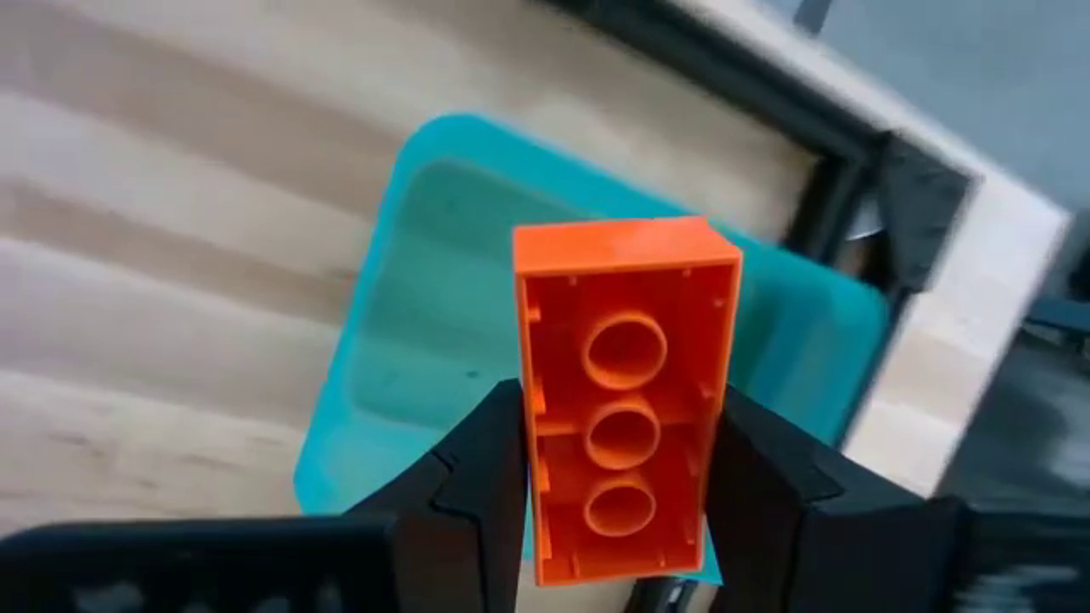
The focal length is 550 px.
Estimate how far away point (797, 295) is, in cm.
23.9
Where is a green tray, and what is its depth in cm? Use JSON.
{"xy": [426, 358], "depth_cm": 22.7}
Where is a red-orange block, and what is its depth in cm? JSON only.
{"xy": [625, 394], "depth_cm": 9.2}
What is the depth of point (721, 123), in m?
0.24
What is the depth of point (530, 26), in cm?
20.9
